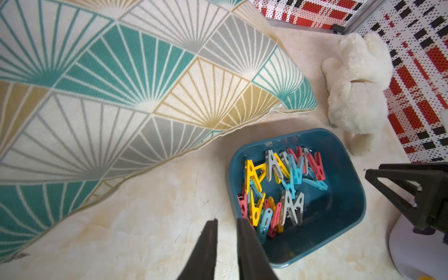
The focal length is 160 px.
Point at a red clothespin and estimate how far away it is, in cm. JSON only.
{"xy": [316, 165], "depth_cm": 32.9}
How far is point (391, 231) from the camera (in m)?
0.349
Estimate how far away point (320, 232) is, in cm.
25.2
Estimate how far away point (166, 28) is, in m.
0.157
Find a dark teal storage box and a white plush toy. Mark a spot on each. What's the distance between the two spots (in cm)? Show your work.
Dark teal storage box: at (335, 207), depth ≈ 32.1 cm
White plush toy: at (358, 74), depth ≈ 35.9 cm
Gap in the image plane ≈ 28.2 cm
Depth gap = 35.9 - 32.1 = 3.8 cm
Distance = √(gap in the image plane² + depth gap²) = √(28.2² + 3.8²) = 28.5 cm
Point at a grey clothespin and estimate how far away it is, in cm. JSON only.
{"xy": [271, 161], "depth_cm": 29.9}
